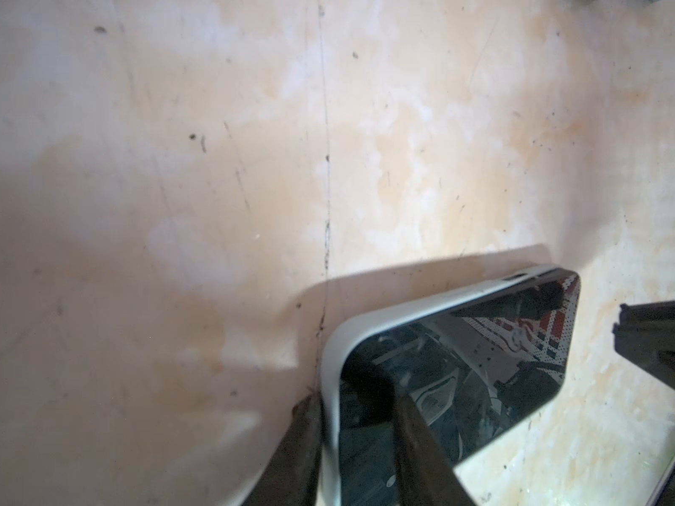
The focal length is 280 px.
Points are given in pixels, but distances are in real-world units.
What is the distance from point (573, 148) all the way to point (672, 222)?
201 mm

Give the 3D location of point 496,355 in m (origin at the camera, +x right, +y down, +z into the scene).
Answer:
(0.069, 0.041, 0.118)

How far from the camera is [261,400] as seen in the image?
92mm

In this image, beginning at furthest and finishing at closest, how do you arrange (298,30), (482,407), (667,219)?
(667,219)
(482,407)
(298,30)

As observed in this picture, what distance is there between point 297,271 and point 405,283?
0.146 feet

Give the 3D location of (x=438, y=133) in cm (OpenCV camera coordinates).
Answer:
(4.2, -4.6, 11.3)

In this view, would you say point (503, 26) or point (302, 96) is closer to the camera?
point (302, 96)

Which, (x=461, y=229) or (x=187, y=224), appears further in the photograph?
(x=461, y=229)

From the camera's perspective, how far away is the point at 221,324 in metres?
0.085

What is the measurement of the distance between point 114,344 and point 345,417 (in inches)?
2.57

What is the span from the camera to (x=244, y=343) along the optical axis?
8.8 cm

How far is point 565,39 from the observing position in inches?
5.80

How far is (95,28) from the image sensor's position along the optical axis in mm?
68

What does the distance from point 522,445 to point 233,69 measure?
21.9 centimetres

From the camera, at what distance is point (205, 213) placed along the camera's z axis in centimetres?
8.0

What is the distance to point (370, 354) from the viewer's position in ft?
0.298

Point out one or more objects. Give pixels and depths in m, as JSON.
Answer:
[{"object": "phone case", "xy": [385, 317], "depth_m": 0.098}]

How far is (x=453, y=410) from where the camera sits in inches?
4.38
